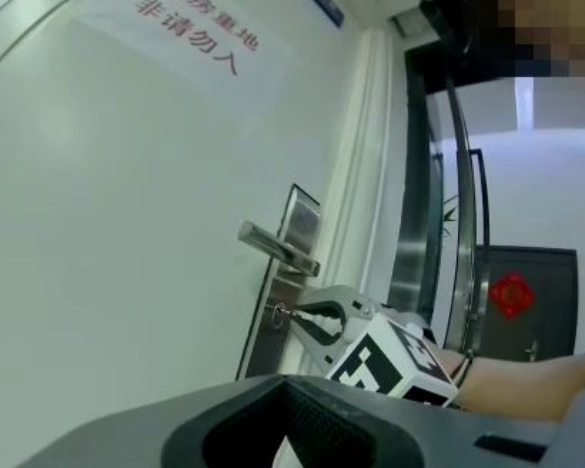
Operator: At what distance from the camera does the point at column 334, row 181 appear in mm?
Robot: About 432mm
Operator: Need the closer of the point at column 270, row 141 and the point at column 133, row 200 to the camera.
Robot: The point at column 133, row 200
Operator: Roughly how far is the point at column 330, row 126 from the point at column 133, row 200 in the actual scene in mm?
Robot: About 400mm
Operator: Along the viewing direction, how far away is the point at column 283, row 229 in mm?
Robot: About 335mm
